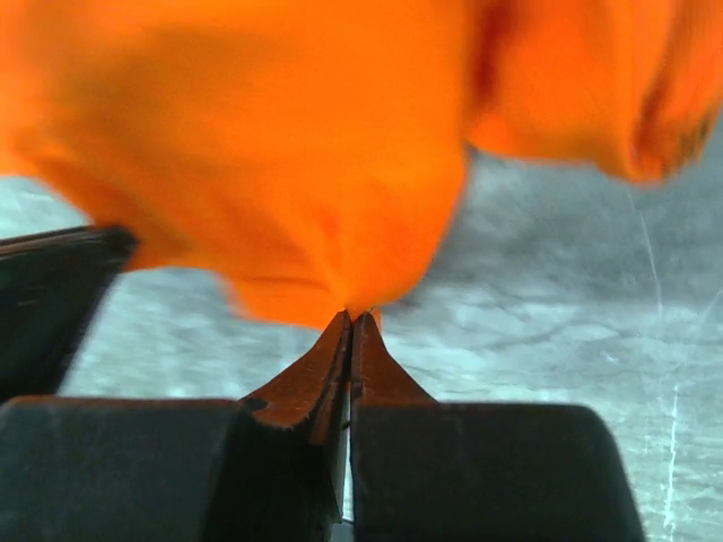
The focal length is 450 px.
Question: Is point (636, 148) further back in the scene than point (15, 172)? Return JSON.
Answer: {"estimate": false}

Question: How much distance separates the camera from point (636, 59)? Give it in mm. Return JSON.
Answer: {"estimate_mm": 86}

Question: Farther one, point (463, 279) or point (624, 203)? Return JSON.
Answer: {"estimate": "point (463, 279)"}

Question: In terms of depth, which comes first from the camera: point (140, 333) or point (90, 175)? Return JSON.
Answer: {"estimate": "point (90, 175)"}

Question: In the actual world, point (636, 148) is how far from point (90, 175)? Give it in mm. Return JSON.
Answer: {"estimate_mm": 187}

Question: Please determine how far apart point (463, 279) and point (15, 172) are. Give it in mm. Return JSON.
Answer: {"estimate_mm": 195}

